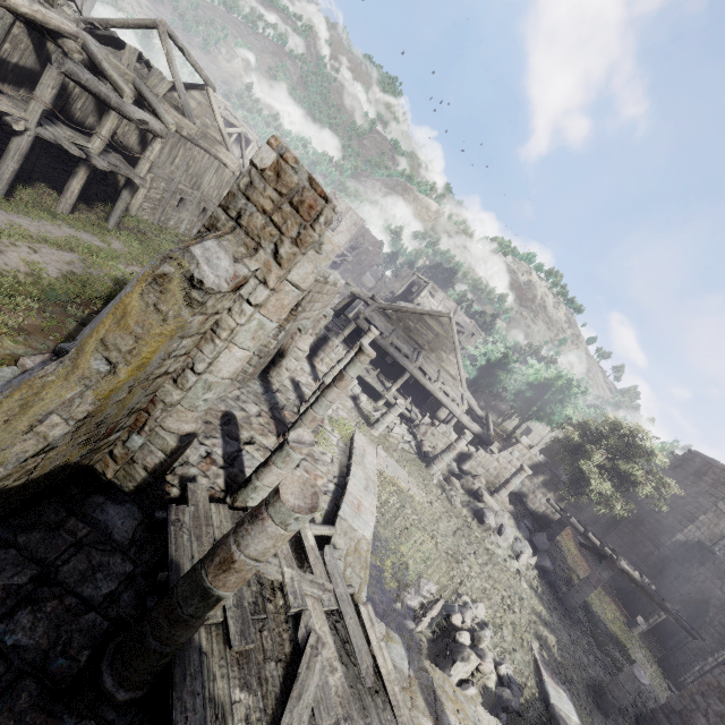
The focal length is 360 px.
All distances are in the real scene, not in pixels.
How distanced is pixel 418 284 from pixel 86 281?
1762 inches

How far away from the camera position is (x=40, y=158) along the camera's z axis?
14203 millimetres

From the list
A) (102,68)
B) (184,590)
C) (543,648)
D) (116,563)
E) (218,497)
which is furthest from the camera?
(102,68)

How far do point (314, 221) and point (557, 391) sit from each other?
32117mm

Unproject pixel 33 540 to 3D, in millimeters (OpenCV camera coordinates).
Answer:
(-4316, 2340, 4754)

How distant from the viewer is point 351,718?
17.9 ft

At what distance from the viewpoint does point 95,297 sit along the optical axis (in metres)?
11.2

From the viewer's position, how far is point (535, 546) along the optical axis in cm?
1720

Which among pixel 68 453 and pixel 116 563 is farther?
pixel 116 563

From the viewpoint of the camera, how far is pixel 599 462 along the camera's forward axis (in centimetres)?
2064

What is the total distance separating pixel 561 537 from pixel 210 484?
22.9 metres

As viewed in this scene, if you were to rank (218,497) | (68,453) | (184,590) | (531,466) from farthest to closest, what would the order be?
(531,466) > (218,497) > (68,453) > (184,590)

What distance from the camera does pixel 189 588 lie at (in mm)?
3887

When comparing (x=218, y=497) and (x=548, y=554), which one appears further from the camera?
(x=548, y=554)

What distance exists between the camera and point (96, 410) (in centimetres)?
429

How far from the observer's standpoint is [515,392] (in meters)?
32.5

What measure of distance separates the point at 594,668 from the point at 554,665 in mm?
3325

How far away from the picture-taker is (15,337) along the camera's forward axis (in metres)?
8.30

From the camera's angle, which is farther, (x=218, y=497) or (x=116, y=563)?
(x=218, y=497)

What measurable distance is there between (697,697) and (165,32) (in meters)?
37.1

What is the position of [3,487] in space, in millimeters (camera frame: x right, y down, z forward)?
(-3881, 1355, 3924)

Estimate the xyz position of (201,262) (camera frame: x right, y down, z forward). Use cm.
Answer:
(-193, -120, 432)

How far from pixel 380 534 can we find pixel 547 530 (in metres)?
11.8
